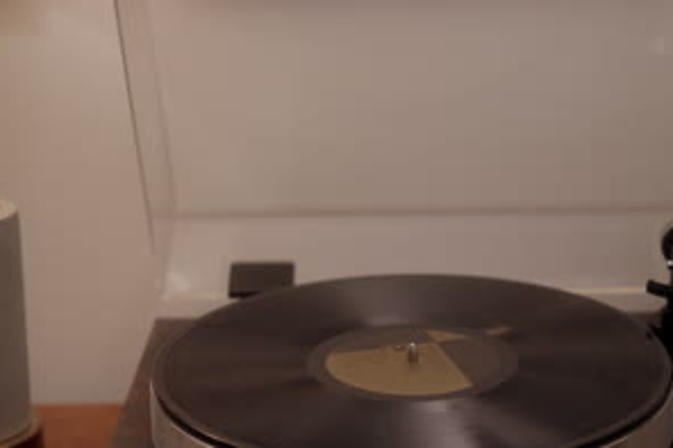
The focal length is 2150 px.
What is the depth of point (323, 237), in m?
1.430
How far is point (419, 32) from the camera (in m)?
1.365
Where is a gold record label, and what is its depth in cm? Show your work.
Position in the image: (414, 360)
Endpoints: (321, 362), (514, 360)
Apparent size = sqrt((514 - 321)**2 + (362 - 360)**2) = 193 px
Real size ~ 11.3 cm
Depth = focal length * real size / apparent size = 2150 * 11.3 / 193 = 125.9 cm
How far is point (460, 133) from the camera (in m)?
1.399
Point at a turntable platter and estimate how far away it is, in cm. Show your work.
Position in the image: (412, 403)
Endpoints: (153, 412), (671, 394)
Apparent size = sqrt((671 - 153)**2 + (412 - 394)**2) = 518 px
Real size ~ 29.1 cm
Depth = focal length * real size / apparent size = 2150 * 29.1 / 518 = 120.8 cm
